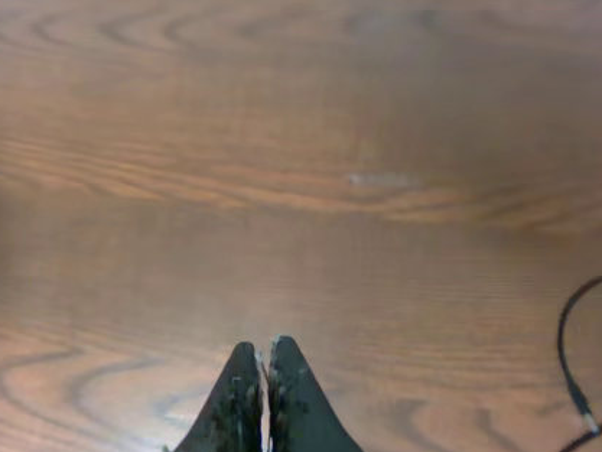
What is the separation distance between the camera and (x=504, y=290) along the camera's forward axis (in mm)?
493

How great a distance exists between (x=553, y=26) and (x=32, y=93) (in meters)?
0.669

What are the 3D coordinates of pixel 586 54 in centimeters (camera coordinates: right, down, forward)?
(33.2, -20.1, 57.3)

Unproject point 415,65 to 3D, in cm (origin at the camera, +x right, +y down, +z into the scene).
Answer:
(13.7, -19.5, 57.8)

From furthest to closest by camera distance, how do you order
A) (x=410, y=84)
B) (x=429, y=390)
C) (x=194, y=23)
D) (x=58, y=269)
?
(x=194, y=23) → (x=410, y=84) → (x=58, y=269) → (x=429, y=390)

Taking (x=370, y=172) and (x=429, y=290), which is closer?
(x=429, y=290)

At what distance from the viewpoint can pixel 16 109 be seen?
58.7 centimetres

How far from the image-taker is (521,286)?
1.621 feet

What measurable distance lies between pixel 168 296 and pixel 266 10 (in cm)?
39.4

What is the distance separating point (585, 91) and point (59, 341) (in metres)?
0.652

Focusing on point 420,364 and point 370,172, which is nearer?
point 420,364

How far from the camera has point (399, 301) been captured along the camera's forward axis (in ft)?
1.619

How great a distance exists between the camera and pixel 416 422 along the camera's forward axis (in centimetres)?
45.8

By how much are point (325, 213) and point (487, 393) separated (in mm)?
235

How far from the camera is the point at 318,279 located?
0.503 metres

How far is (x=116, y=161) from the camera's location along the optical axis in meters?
0.557

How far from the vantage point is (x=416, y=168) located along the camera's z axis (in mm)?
538

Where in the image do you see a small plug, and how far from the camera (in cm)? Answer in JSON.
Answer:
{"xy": [579, 400], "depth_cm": 46.0}
